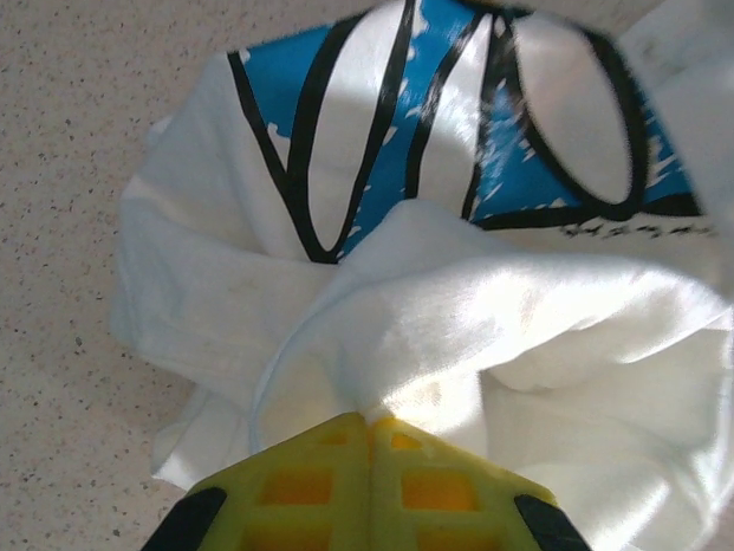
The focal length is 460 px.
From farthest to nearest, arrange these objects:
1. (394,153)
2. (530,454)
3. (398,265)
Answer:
(394,153) > (530,454) > (398,265)

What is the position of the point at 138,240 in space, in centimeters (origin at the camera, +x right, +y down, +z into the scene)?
(-9.3, -1.4, 18.5)

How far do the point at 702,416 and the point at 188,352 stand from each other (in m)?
0.177

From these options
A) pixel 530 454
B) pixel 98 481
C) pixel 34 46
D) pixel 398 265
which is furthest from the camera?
pixel 34 46

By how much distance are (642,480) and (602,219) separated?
0.093 meters

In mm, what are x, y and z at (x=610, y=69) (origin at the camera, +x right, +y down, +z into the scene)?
(85, -72, 159)

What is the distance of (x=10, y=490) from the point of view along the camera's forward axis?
247 millimetres

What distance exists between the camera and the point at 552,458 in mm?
144

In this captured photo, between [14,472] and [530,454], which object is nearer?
[530,454]

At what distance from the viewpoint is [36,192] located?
0.925 feet

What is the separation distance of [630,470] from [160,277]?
17.5 cm

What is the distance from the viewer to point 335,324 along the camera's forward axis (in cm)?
10.4

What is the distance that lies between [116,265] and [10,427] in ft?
0.350

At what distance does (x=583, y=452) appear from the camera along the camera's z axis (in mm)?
142

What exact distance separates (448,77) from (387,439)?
12.3 cm

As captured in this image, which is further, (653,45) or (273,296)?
(653,45)

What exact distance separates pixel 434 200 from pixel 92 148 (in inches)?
8.97

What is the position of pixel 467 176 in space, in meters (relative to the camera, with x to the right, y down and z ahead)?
(0.040, -0.039, 0.182)

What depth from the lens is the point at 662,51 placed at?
256 millimetres

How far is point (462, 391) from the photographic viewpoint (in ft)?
0.392

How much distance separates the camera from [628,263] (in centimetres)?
12.4

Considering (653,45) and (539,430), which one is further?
(653,45)

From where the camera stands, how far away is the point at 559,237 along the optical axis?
0.189 metres
